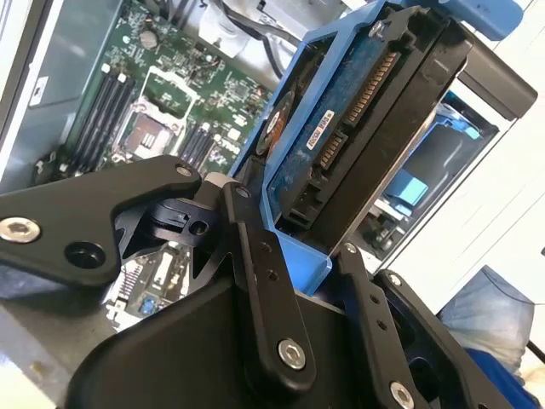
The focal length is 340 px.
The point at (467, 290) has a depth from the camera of 1001 mm.
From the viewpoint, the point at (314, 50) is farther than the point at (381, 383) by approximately 114 mm.
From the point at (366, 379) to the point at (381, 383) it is 3 mm.
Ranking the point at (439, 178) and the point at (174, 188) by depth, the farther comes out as the point at (439, 178).
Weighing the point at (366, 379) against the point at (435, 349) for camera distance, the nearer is the point at (366, 379).
